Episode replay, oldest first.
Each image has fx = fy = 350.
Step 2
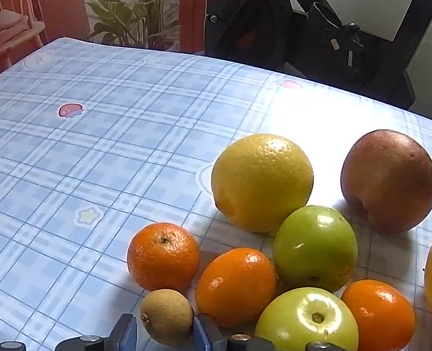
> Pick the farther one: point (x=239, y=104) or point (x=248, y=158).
point (x=239, y=104)
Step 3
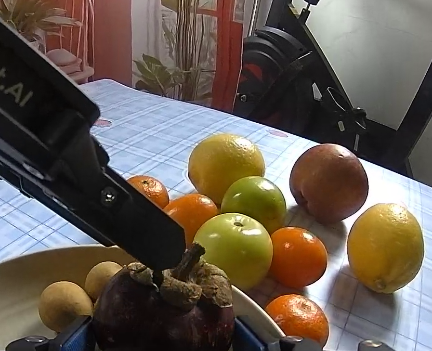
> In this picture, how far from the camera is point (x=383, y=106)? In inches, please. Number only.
50.4
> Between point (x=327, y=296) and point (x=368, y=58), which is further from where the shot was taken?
point (x=368, y=58)
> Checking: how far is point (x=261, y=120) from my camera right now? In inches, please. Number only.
51.9
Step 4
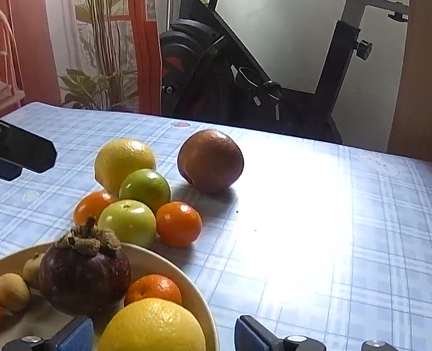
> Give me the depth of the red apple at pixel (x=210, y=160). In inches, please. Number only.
14.7
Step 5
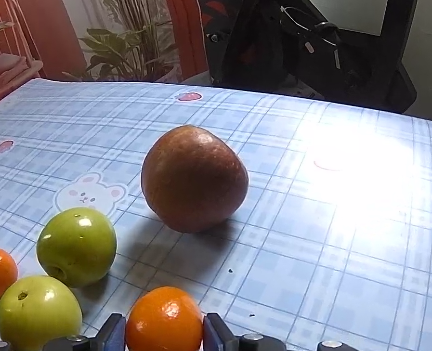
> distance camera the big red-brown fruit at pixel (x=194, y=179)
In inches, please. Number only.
8.6
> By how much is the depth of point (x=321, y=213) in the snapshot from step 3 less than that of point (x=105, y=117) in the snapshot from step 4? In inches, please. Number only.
12.1
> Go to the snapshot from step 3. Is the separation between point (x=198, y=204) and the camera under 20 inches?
yes
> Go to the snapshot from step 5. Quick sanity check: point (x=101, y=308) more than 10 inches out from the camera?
no
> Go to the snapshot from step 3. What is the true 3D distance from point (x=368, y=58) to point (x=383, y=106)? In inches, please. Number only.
7.6
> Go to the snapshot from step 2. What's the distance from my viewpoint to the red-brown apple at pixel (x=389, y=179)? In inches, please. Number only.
8.4
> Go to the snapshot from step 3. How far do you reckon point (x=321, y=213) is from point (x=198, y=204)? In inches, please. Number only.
4.6
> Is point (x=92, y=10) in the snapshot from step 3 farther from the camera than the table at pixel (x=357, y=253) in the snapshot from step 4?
yes
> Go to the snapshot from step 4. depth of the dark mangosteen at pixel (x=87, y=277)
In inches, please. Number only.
7.9
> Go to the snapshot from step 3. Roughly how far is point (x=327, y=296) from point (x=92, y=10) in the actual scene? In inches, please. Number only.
36.5
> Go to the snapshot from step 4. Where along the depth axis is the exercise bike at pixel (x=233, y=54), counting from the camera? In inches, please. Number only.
47.7
